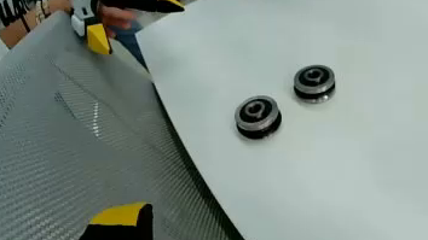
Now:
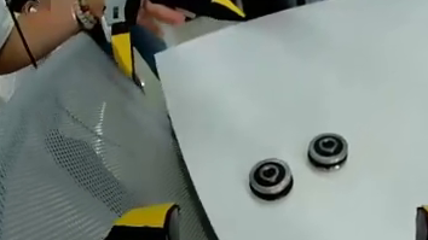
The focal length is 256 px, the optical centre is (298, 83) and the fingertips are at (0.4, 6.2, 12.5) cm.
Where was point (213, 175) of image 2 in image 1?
[198, 123]
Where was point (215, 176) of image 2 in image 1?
[201, 123]
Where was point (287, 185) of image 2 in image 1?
[275, 120]
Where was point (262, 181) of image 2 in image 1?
[249, 118]
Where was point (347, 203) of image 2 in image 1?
[340, 131]
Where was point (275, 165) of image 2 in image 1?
[260, 101]
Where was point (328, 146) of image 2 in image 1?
[313, 76]
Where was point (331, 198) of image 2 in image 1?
[322, 130]
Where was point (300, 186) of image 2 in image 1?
[288, 120]
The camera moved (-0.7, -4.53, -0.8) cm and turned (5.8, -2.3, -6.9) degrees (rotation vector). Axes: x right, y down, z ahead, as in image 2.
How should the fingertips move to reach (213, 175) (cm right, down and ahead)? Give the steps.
In image 1: (198, 123)
Lens distortion: too large to triangulate
Estimated depth ≈ 26.1 cm
Right of the camera ≈ -9.5 cm
Down from the camera ≈ 10.2 cm
From the fingertips = (right, down, depth) - fingertips = (-9.5, 10.2, 26.1) - (0.4, 6.2, 12.5) = (-9.9, 4.0, 13.6) cm
Between the fingers? no
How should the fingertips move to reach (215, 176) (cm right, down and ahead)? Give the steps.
In image 1: (201, 123)
Lens distortion: too large to triangulate
Estimated depth ≈ 25.9 cm
Right of the camera ≈ -9.1 cm
Down from the camera ≈ 10.3 cm
From the fingertips = (right, down, depth) - fingertips = (-9.1, 10.3, 25.9) - (0.4, 6.2, 12.5) = (-9.5, 4.1, 13.4) cm
Between the fingers? no
